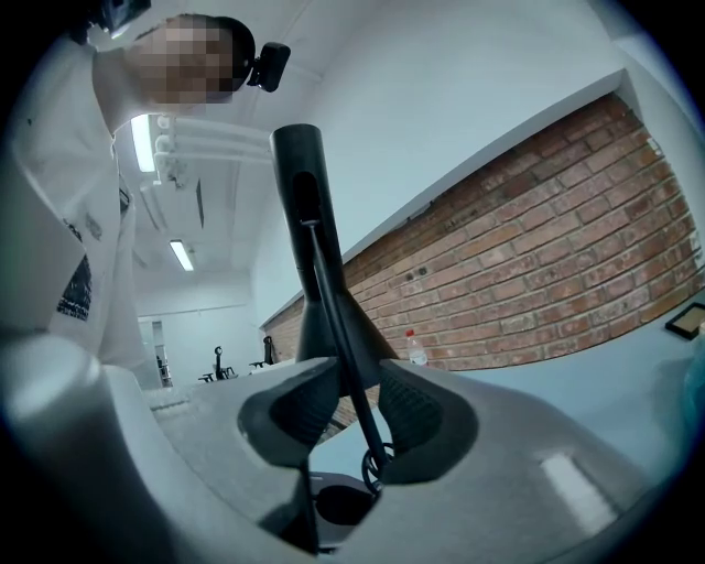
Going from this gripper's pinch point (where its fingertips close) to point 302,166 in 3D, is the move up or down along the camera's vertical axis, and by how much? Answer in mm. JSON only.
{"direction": "up", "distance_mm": 135}

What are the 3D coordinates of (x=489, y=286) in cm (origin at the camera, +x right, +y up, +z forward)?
(45.0, -2.8, 47.5)

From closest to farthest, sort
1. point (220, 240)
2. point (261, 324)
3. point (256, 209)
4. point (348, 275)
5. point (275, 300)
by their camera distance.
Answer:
point (348, 275) < point (275, 300) < point (256, 209) < point (220, 240) < point (261, 324)

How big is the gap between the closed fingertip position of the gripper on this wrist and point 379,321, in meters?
0.80

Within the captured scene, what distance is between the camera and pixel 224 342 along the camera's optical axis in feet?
9.62

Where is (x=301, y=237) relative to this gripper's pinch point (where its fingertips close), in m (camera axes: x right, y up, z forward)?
(-0.038, 0.087, 0.024)

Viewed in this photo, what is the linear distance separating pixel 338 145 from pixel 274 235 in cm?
138.3

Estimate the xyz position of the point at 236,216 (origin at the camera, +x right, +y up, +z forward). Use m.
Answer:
(-1.937, 1.002, 2.252)

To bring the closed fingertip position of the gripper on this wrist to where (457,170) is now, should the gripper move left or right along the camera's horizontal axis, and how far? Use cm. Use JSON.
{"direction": "right", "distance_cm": 31.9}

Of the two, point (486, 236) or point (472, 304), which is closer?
point (486, 236)

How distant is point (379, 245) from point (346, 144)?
1.906ft

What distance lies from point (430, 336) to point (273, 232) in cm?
197.9

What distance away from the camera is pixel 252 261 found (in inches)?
133.89

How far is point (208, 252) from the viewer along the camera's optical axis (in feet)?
9.10

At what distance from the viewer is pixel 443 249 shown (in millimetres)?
591

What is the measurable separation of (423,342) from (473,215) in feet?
1.79

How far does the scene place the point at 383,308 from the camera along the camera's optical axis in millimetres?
844

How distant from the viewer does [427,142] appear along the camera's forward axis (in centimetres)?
44.9

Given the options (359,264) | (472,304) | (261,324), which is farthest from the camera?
(261,324)

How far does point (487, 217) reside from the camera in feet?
1.50

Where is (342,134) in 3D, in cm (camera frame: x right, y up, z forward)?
(-8.3, 82.2, 77.7)

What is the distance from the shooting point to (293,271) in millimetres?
1431

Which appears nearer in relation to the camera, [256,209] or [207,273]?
[256,209]

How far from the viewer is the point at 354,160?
2.376 ft

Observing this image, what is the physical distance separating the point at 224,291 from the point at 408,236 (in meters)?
4.19

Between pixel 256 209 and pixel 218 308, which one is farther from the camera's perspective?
pixel 218 308

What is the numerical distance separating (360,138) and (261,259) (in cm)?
251.8
